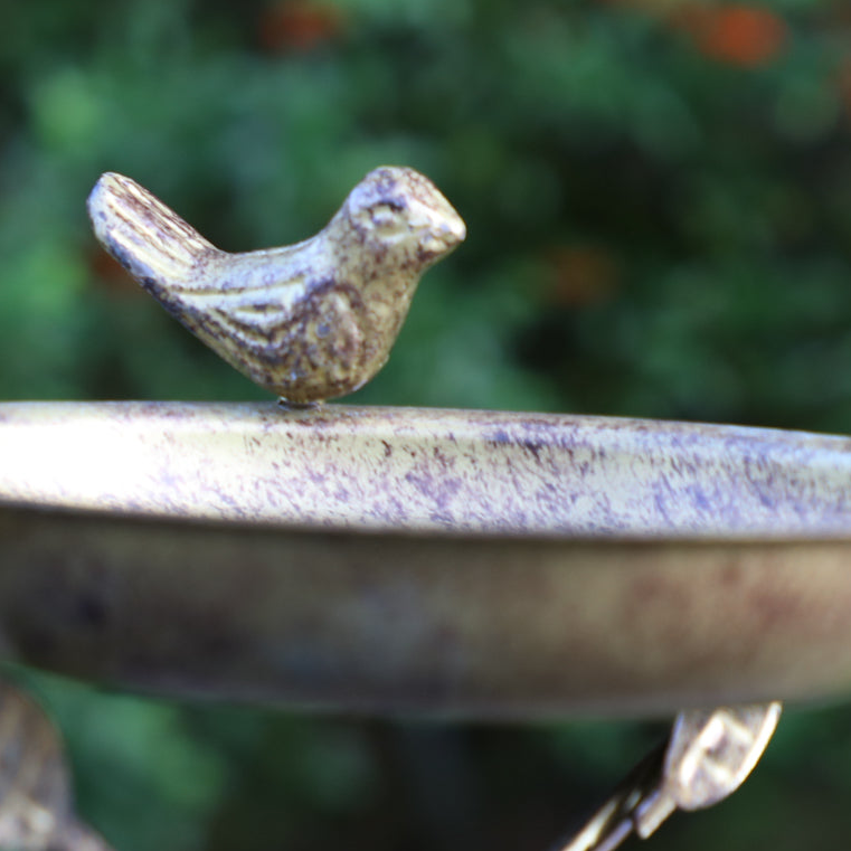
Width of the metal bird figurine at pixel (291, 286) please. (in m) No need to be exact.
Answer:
0.03 metres
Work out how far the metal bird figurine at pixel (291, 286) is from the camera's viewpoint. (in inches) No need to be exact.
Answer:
17 inches
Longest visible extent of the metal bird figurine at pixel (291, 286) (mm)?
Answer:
64 millimetres
